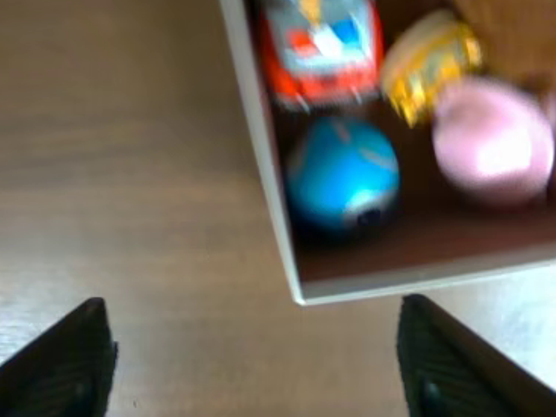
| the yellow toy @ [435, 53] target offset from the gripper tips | Right: 8.4 cm, up: 1.0 cm, forward: 15.9 cm. |
